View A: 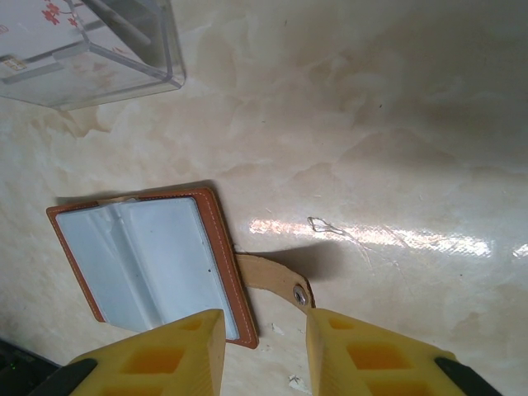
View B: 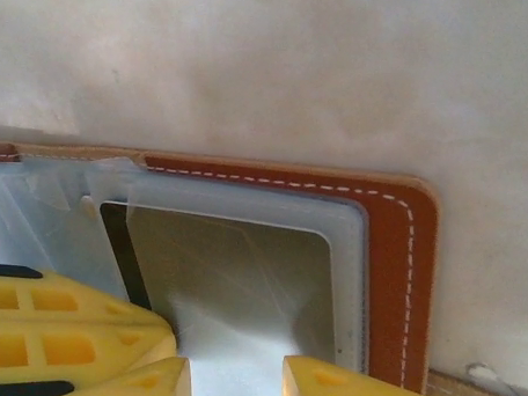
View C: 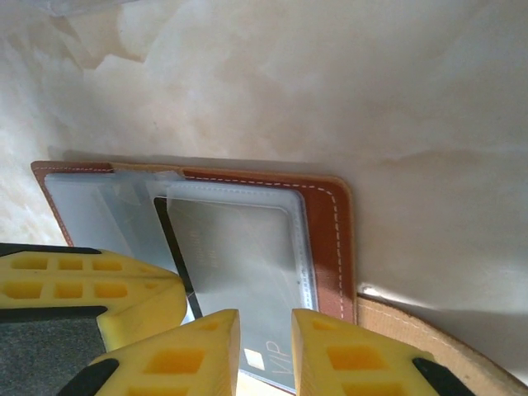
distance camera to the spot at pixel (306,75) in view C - 7.9 centimetres
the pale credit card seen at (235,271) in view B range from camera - 9.4 centimetres
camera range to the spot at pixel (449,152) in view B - 7.0 centimetres
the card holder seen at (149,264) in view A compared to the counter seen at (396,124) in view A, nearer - The counter
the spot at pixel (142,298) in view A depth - 22.4 centimetres
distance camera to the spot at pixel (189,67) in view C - 9.6 centimetres
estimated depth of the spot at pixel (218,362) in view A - 8.3 centimetres
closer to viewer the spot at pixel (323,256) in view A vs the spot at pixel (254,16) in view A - The spot at pixel (254,16) in view A
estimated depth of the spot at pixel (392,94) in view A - 11.8 centimetres
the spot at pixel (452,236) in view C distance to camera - 7.9 centimetres
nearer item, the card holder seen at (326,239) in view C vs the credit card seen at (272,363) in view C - The card holder
